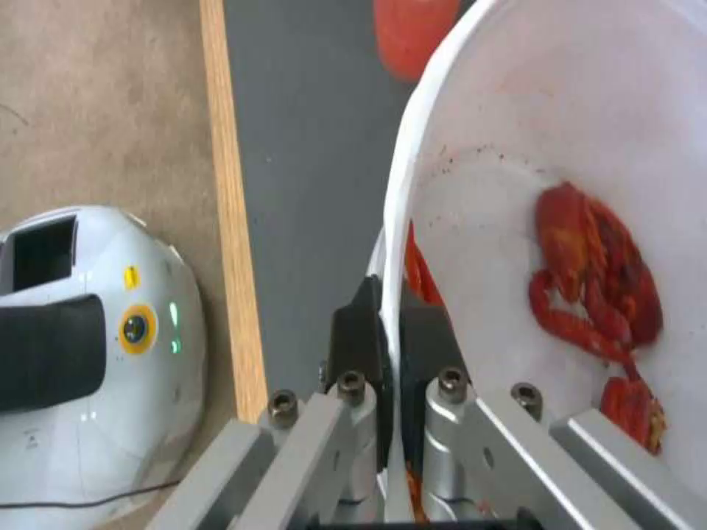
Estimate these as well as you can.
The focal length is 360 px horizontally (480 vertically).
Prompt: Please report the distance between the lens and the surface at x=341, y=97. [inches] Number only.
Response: 11.1

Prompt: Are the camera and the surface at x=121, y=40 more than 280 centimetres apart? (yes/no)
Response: no

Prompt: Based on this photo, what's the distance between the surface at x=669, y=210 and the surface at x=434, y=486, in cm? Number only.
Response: 18.5

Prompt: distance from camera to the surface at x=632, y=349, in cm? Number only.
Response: 19.6

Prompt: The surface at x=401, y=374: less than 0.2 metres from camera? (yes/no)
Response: yes

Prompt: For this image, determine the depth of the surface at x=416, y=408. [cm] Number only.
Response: 9.5

